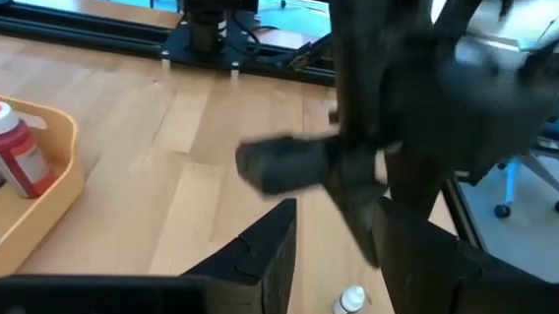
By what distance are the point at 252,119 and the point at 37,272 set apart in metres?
0.284

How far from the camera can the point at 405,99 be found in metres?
0.154

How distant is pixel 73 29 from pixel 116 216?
37.2 centimetres

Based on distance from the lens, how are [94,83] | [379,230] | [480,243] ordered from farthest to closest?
[94,83] → [480,243] → [379,230]

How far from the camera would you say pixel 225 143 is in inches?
16.35

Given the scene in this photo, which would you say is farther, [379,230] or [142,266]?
[142,266]

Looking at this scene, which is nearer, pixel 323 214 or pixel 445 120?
pixel 445 120

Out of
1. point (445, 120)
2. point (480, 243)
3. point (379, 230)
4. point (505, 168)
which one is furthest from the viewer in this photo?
point (505, 168)

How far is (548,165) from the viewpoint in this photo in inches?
70.31

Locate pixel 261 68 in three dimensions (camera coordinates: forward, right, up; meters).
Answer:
(0.522, -0.029, 0.145)

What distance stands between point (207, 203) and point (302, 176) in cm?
22.0

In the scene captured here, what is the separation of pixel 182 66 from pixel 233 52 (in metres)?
0.085

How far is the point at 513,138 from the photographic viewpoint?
0.431 feet

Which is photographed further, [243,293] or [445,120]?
[445,120]

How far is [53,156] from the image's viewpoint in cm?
33.2

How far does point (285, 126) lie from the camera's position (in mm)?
454

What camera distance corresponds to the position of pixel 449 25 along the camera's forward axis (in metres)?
0.141

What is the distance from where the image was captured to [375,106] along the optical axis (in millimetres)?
163

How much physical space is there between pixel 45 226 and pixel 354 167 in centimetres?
27.6

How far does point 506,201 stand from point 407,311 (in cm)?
183.7

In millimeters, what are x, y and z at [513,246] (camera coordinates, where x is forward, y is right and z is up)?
(1407, 1081, -415)

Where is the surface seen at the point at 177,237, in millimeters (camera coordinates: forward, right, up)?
(318, -99, -79)

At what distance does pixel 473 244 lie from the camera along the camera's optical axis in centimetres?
35.6
